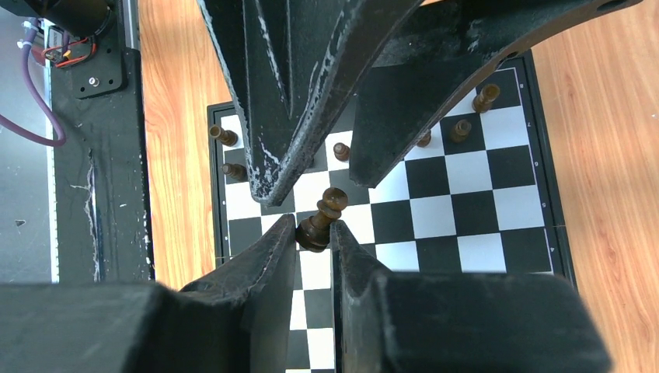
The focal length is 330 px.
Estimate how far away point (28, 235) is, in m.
0.400
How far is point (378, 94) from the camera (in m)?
0.146
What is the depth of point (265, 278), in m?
0.082
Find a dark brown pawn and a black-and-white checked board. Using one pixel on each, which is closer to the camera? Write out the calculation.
Dark brown pawn: pixel (312, 232), depth ≈ 13.7 cm
Black-and-white checked board: pixel (461, 213), depth ≈ 29.1 cm
Compare the depths: 13.7 < 29.1
Answer: dark brown pawn
